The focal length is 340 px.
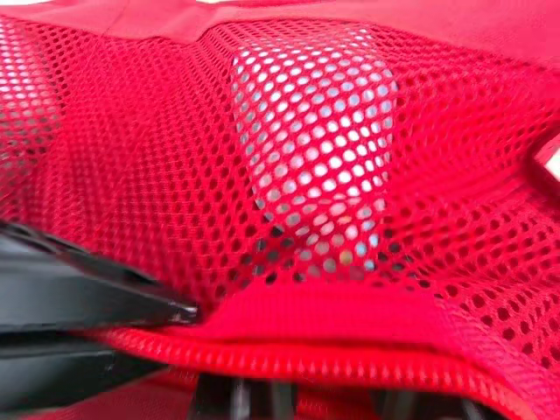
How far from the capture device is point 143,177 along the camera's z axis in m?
0.119

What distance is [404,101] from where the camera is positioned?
0.357 ft

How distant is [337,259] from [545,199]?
0.232 feet

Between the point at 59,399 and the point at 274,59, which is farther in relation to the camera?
the point at 274,59

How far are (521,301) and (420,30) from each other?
0.320ft

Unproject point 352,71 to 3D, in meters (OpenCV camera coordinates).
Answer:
(0.023, -0.045, 0.110)

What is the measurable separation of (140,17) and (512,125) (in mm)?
180

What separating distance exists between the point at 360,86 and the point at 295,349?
8.2cm

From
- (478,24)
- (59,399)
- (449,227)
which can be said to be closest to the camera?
(59,399)

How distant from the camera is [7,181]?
0.131 meters

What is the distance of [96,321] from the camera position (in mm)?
59

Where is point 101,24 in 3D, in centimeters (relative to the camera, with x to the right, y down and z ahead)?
(-9.3, -9.6, 17.4)

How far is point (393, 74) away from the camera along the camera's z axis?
0.368 ft

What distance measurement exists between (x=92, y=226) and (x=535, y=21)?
17.6cm

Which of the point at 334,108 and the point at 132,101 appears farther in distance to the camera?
the point at 132,101

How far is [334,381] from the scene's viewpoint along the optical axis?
5.9cm

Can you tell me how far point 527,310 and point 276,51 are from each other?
0.107 meters

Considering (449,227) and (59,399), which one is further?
(449,227)

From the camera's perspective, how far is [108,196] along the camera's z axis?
122 mm

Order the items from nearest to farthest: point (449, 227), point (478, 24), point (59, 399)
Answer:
point (59, 399) < point (449, 227) < point (478, 24)

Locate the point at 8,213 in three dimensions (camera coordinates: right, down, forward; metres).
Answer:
(-0.102, 0.001, 0.125)

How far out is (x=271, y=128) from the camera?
10.6 cm

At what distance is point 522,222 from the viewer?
0.097m
